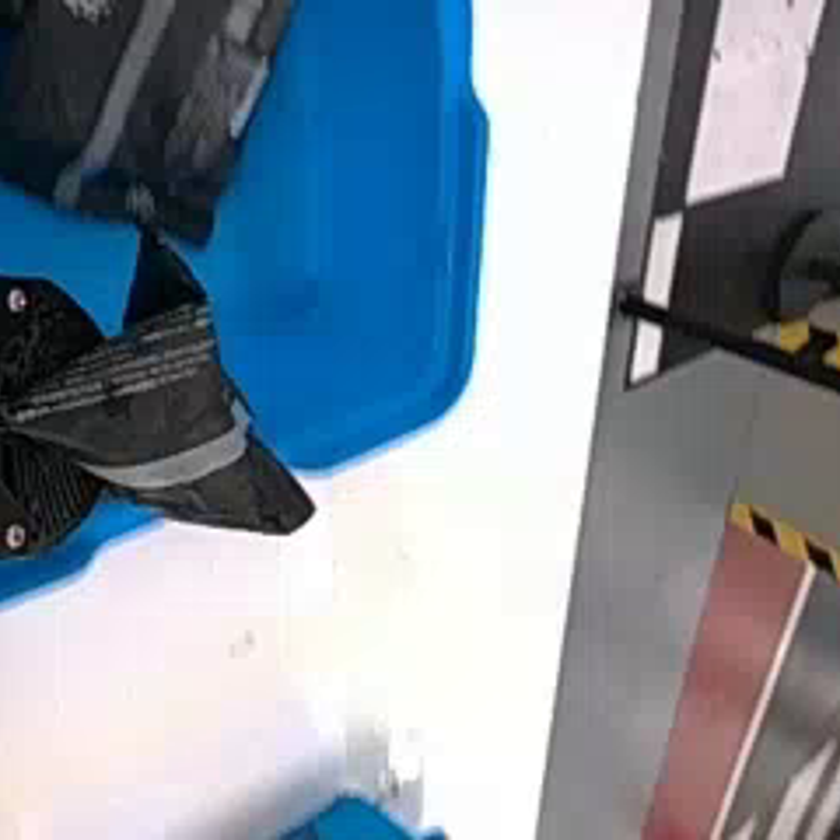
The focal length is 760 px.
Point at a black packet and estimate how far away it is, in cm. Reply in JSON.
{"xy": [113, 127], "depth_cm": 23.2}
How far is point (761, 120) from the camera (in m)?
1.776
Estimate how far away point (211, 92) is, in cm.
24.2
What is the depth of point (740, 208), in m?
1.883
